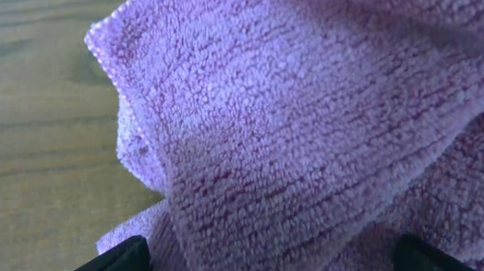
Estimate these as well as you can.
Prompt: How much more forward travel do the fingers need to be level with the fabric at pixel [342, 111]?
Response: Approximately 0.022 m.

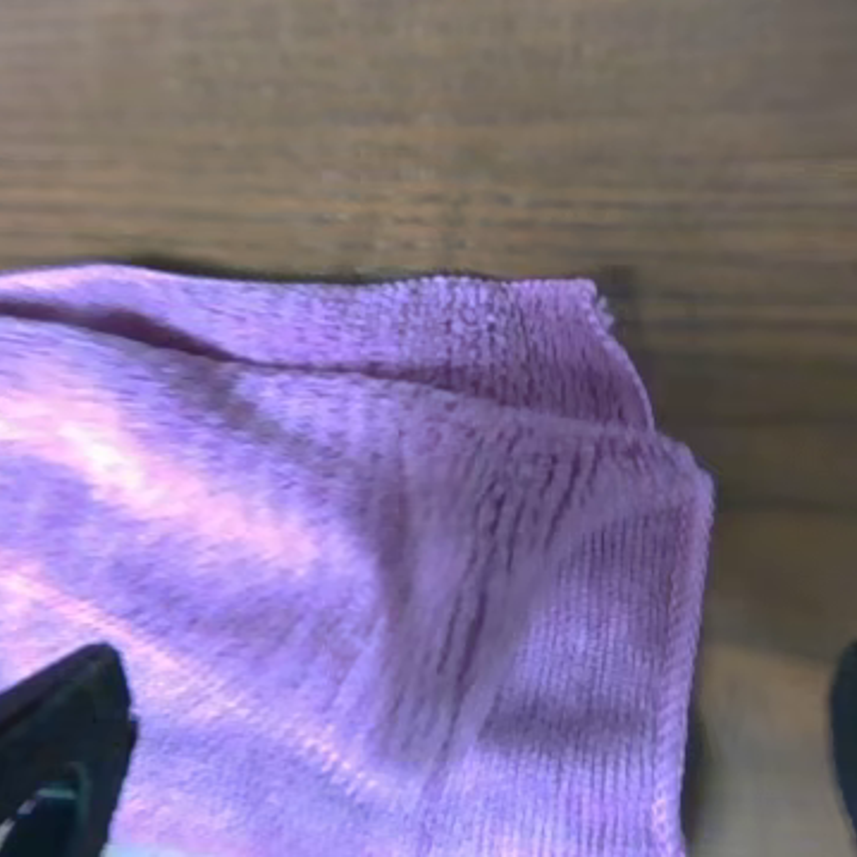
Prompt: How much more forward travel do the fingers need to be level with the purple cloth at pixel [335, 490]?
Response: Approximately 0.061 m.

